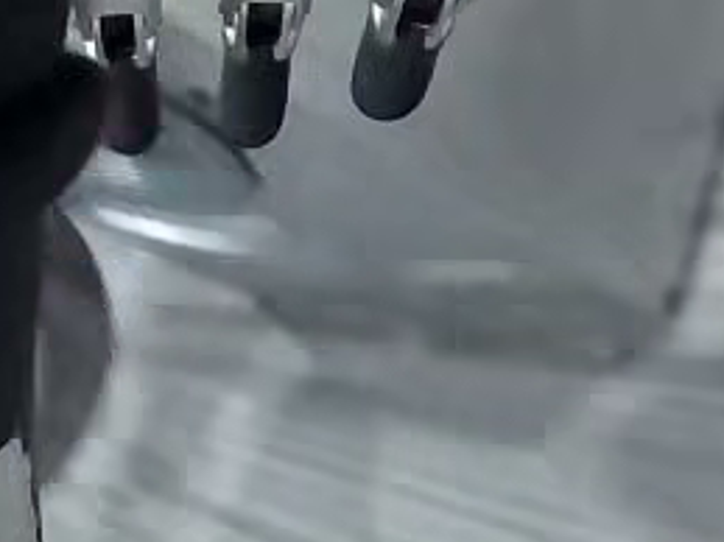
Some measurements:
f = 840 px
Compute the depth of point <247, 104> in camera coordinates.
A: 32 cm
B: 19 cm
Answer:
B
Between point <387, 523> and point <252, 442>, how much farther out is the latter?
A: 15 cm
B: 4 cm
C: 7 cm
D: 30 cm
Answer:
A
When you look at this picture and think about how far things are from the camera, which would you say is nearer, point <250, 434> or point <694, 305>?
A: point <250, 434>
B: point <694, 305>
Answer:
B
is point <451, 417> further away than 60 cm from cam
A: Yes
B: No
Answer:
A
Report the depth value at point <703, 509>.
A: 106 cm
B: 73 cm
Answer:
B
